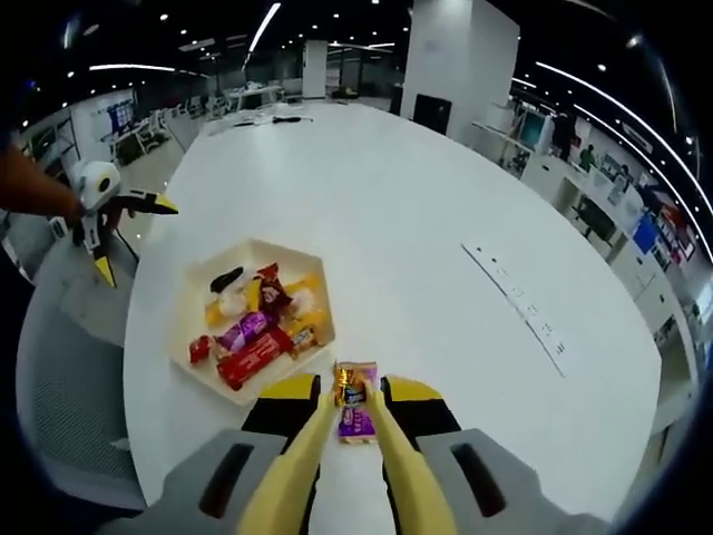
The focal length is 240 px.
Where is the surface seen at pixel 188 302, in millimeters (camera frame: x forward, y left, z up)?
(254, 215, -39)

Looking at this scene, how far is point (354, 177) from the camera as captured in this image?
1.748 feet

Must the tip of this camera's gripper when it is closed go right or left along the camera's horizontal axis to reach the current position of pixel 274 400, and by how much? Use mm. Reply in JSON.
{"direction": "left", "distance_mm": 41}

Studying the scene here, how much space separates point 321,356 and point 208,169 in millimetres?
645

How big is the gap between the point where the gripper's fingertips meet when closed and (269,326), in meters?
0.155

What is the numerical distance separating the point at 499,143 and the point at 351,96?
166.24 inches

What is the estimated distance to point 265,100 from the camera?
4003 millimetres

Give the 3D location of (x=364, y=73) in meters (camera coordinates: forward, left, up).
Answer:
(4.072, -0.292, 4.724)

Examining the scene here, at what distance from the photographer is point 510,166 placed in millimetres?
2283

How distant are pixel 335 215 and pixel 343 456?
0.372 meters

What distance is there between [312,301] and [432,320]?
153 millimetres

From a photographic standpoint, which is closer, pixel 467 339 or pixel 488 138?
pixel 467 339

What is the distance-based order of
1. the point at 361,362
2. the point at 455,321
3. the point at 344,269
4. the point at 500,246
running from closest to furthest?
the point at 361,362
the point at 455,321
the point at 344,269
the point at 500,246

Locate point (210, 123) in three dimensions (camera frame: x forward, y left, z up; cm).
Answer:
(106.6, 90.5, 95.1)

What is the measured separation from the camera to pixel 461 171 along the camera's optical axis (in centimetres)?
65.6

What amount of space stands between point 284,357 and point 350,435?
0.349 ft

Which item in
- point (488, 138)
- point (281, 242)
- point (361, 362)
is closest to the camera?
point (361, 362)

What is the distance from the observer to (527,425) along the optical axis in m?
0.182

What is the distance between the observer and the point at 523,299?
317 mm

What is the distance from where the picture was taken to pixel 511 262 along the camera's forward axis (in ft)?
1.232

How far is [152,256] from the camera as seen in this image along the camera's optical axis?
32.0cm

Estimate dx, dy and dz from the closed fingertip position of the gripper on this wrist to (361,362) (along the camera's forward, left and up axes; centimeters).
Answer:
(11.4, 0.2, -4.2)

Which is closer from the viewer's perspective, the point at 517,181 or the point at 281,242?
the point at 281,242

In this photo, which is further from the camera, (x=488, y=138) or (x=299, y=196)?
(x=488, y=138)

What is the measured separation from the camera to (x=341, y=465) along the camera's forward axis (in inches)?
6.57

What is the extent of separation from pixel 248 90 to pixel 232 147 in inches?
200.93

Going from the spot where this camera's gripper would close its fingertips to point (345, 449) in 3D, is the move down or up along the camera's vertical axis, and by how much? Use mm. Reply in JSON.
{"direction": "down", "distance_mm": 113}
